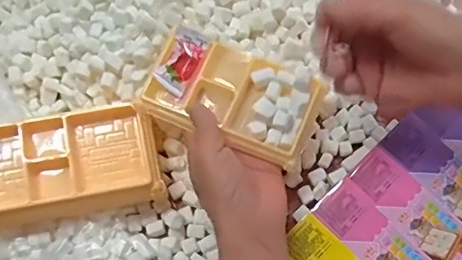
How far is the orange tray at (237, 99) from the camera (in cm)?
39.5
